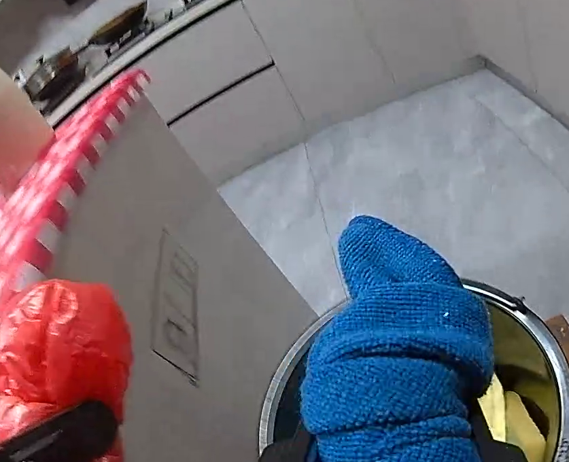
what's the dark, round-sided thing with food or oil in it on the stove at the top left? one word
pan

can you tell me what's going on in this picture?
a bunched blue cloth is held over a round, metal-rimmed container in a kitchen with grey floor tiles, next to a counter with a red and white cover and a crinkly red item at the left.

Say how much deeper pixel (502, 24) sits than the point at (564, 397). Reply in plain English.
Compared with the point at (564, 397), pixel (502, 24) is farther from the lens by 3.6 feet.

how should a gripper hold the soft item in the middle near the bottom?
pinch its folds firmly

